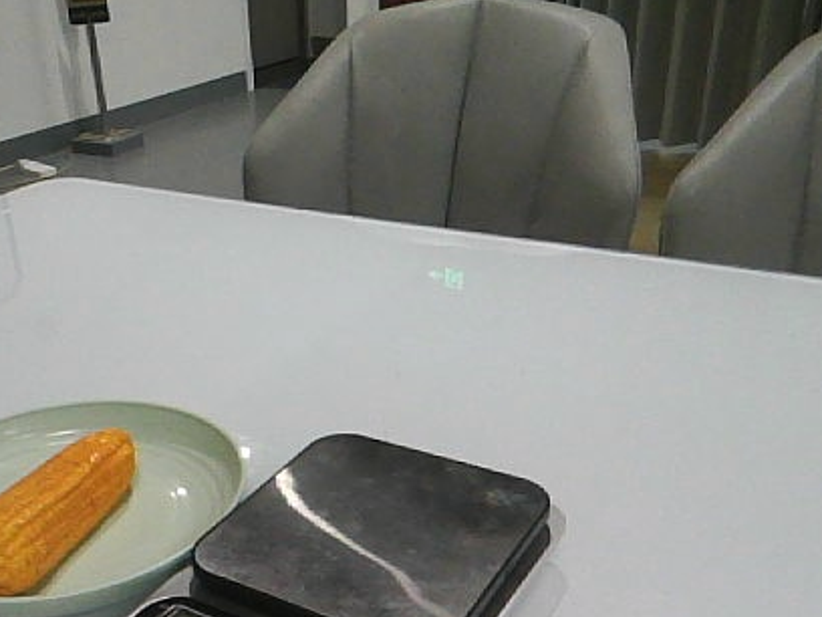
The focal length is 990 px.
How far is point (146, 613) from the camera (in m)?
0.451
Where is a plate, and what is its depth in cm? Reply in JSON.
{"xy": [190, 474], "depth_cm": 58.5}
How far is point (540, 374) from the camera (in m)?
0.694
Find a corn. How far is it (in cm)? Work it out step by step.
Location: (19, 535)
Edge pixels: (19, 482), (80, 544)
Span in pixels = sqrt((80 - 19)^2 + (544 - 482)^2) = 87 px
Real span ≈ 4.4 cm
Depth = focal length * real span / span in pixels = 990 * 4.4 / 87 = 50.1 cm
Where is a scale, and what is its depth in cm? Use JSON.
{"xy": [369, 541], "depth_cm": 46.6}
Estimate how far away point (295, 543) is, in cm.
46.8
